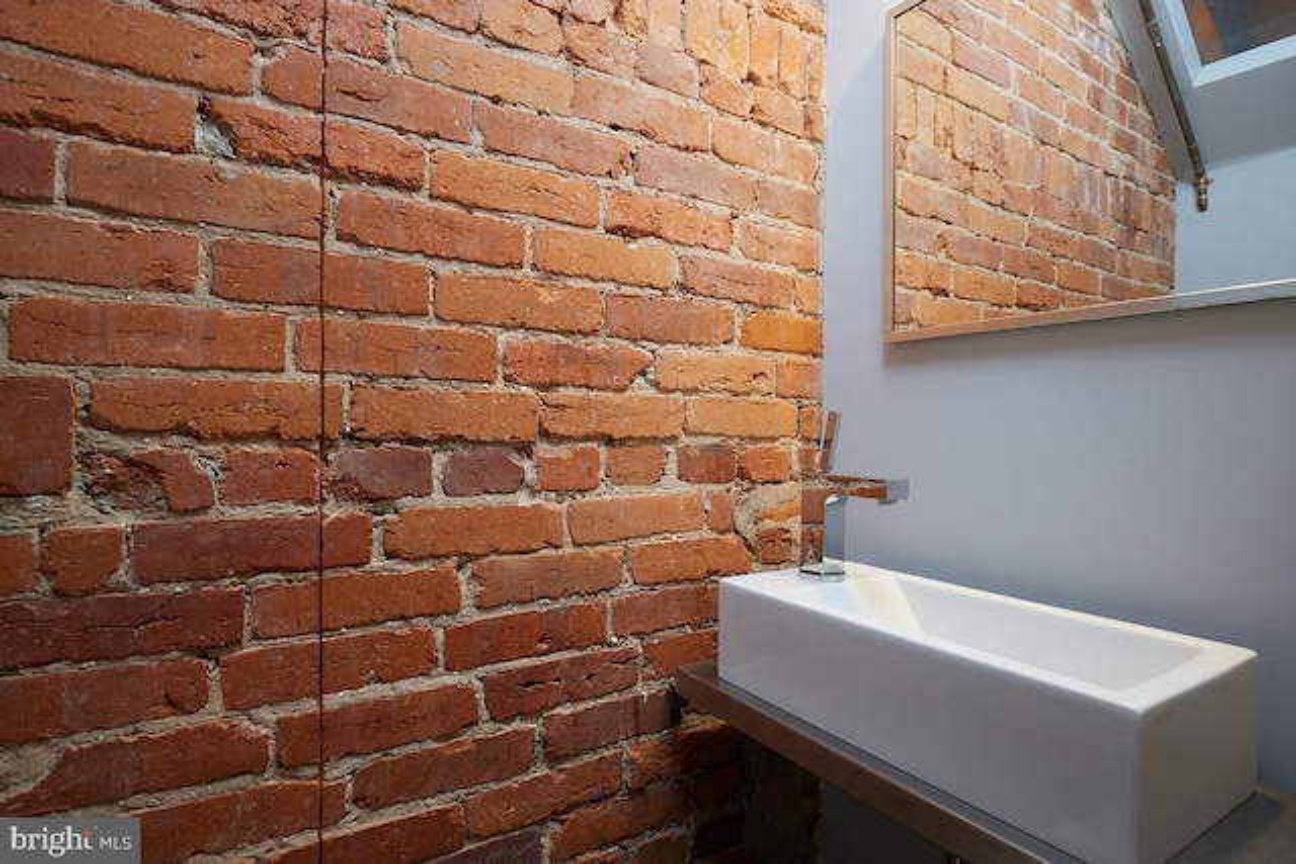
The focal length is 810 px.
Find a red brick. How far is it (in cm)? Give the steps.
Position in the image: (142, 334)
Endpoints: (11, 328), (282, 342)
Size in the image = √((282 - 11)² + (342 - 328)²) = 271 px
Physical size ≈ 18.5 cm
Depth = focal length · physical size / size in the image = 810 · 18.5 / 271 = 55.3 cm
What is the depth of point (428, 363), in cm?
64.1
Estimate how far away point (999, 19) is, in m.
0.715
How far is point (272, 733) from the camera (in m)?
0.587
